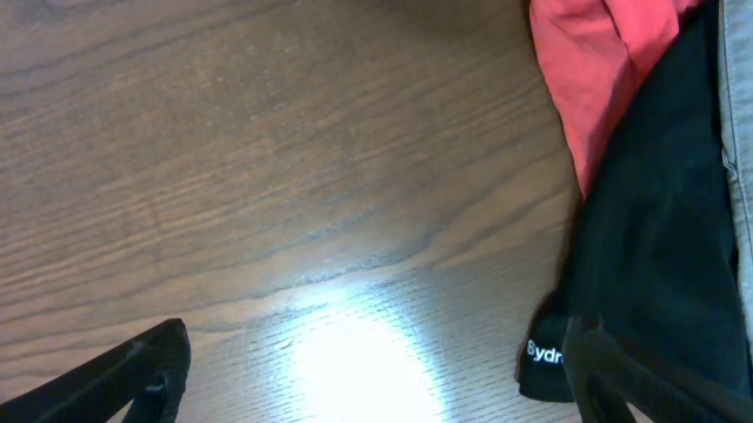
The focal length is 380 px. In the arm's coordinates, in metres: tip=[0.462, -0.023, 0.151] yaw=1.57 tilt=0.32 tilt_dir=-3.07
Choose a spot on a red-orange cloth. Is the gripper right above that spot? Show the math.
Red-orange cloth: at (602, 39)
Where the gripper would land: (380, 237)
Gap right in the image ≈ 0.130 m
Gap up in the image ≈ 0.122 m
Image right, in the arm's axes = (cos(yaw), sin(yaw)) = (cos(1.57), sin(1.57)) = (0.001, 1.000)
Image up, in the arm's axes = (-sin(yaw), cos(yaw)) = (-1.000, 0.001)
Move = gap right · image right + gap up · image up = 0.130 · (0.001, 1.000) + 0.122 · (-1.000, 0.001) = (-0.122, 0.130) m
Goal = tip + move = (0.462, -0.023) + (-0.122, 0.130) = (0.340, 0.107) m
Distance to move = √((-0.122)² + 0.130²) = 0.178 m
Lined up (within 0.02 m)? 0.178 ≥ 0.02, so no
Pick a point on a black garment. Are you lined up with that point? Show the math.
Black garment: at (647, 282)
Where the gripper would land: (380, 237)
Gap right in the image ≈ 0.166 m
Gap up in the image ≈ -0.024 m
Image right, in the arm's axes = (cos(yaw), sin(yaw)) = (cos(1.57), sin(1.57)) = (0.001, 1.000)
Image up, in the arm's axes = (-sin(yaw), cos(yaw)) = (-1.000, 0.001)
Move = gap right · image right + gap up · image up = 0.166 · (0.001, 1.000) + (-0.024) · (-1.000, 0.001) = (0.024, 0.166) m
Goal = tip + move = (0.462, -0.023) + (0.024, 0.166) = (0.486, 0.143) m
Distance to move = √(0.024² + 0.166²) = 0.168 m
Lined up (within 0.02 m)? 0.168 ≥ 0.02, so no
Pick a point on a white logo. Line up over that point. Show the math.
White logo: at (550, 354)
Where the gripper would land: (380, 237)
Gap right in the image ≈ 0.113 m
Gap up in the image ≈ -0.076 m
Image right, in the arm's axes = (cos(yaw), sin(yaw)) = (cos(1.57), sin(1.57)) = (0.001, 1.000)
Image up, in the arm's axes = (-sin(yaw), cos(yaw)) = (-1.000, 0.001)
Move = gap right · image right + gap up · image up = 0.113 · (0.001, 1.000) + (-0.076) · (-1.000, 0.001) = (0.076, 0.113) m
Goal = tip + move = (0.462, -0.023) + (0.076, 0.113) = (0.538, 0.090) m
Distance to move = √(0.076² + 0.113²) = 0.136 m
Lined up before moving (within 0.02 m)? 0.136 ≥ 0.02, so no
